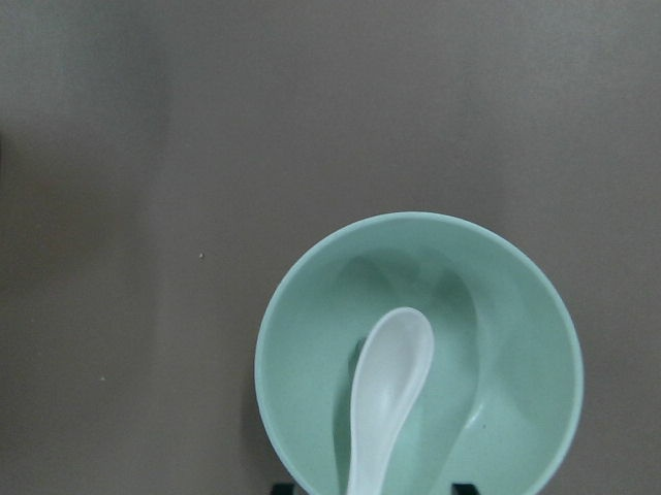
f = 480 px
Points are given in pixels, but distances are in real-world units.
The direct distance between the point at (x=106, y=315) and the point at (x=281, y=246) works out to 0.112 m.
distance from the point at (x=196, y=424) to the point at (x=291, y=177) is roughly 0.149 m
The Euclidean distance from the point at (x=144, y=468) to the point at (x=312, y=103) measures 0.229 m.
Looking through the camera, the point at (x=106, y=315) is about 0.282 m away.
